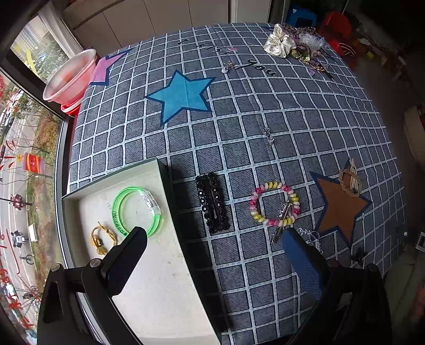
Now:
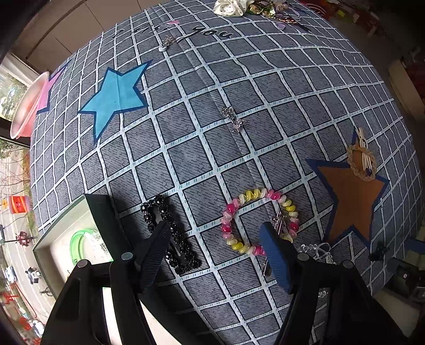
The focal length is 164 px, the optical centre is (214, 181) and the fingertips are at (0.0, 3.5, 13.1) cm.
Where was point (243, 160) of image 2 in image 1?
[270, 162]
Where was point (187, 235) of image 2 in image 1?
[225, 203]
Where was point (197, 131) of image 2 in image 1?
[244, 138]
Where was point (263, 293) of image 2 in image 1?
[268, 262]
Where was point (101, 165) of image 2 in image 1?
[165, 143]
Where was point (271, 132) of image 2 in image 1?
[290, 149]
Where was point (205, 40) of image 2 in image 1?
[256, 73]
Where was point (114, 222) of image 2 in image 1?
[169, 185]
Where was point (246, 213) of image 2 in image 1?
[266, 196]
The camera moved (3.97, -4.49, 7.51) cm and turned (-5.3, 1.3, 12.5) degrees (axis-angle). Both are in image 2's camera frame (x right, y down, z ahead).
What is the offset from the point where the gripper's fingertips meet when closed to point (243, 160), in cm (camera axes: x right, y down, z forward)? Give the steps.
Same point in image 1: (270, 162)
Lens distortion: small
With the camera's turn undone = (270, 162) rotated by (5.3, -1.3, -12.5) degrees = (260, 135)
Parallax in y = 135 - 160 = -25 px
Pixels from centre = 135 - 181 = -46 px
Depth = (focal length * move down - pixels from centre * move ahead) / parallax = (164 * (-4.49) - (-46) * 7.51) / (-25) = (-736.36 - (-345.46)) / (-25) = -390.9 / (-25) = 15.6 cm
Right of the camera = (x - centre x) * depth / focal length = (243 - 214) * 15.6 / 164 = 2.8 cm
Down from the camera = (y - centre y) * depth / focal length = (160 - 181) * 15.6 / 164 = -2.0 cm
From the fingertips = (right, down, depth) - fingertips = (2.8, -2.0, 15.6) - (0.0, 3.5, 13.1) = (2.8, -5.5, 2.5) cm
Between the fingers? no
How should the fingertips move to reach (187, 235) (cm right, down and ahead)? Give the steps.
Same point in image 1: (225, 203)
Lens distortion: small
With the camera's turn undone = (225, 203) rotated by (5.3, -1.3, -12.5) degrees = (224, 185)
Parallax in y = 185 - 235 = -50 px
Pixels from centre = 185 - 181 = 4 px
Depth = (focal length * move down - pixels from centre * move ahead) / parallax = (164 * (-4.49) - 4 * 7.51) / (-50) = (-736.36 - 30.04) / (-50) = -766.4 / (-50) = 15.3 cm
Right of the camera ≈ -2.6 cm
Down from the camera ≈ 5.3 cm
From the fingertips = (right, down, depth) - fingertips = (-2.6, 5.3, 15.3) - (0.0, 3.5, 13.1) = (-2.6, 1.8, 2.2) cm
Between the fingers? no
